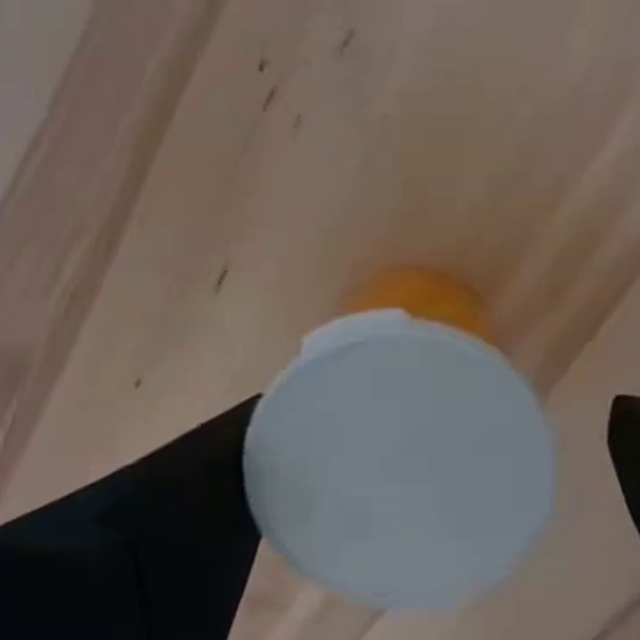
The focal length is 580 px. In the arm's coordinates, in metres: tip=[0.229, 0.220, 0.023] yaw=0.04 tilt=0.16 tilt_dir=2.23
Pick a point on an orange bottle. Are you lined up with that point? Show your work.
Orange bottle: at (402, 452)
Where the gripper would land: (457, 425)
Gap right in the picture: about -0.008 m
Gap up in the picture: about 0.008 m (measured parallel to the ground, though from here the point appears below the landing spot)
Picture right, in the arm's axes = (cos(yaw), sin(yaw)) = (cos(0.04), sin(0.04)) = (0.999, 0.040)
Picture up, in the arm's axes = (-sin(yaw), cos(yaw)) = (-0.040, 0.999)
Move = gap right * picture right + gap up * picture up = -0.008 * (0.999, 0.040) + 0.008 * (-0.040, 0.999) = (-0.008, 0.008) m
New position = tip + move = (0.229, 0.220) + (-0.008, 0.008) = (0.221, 0.228) m
Length of the move = sqrt((-0.008)^2 + 0.008^2) = 0.011 m
Lined up (within 0.02 m)? 0.011 < 0.02, so yes
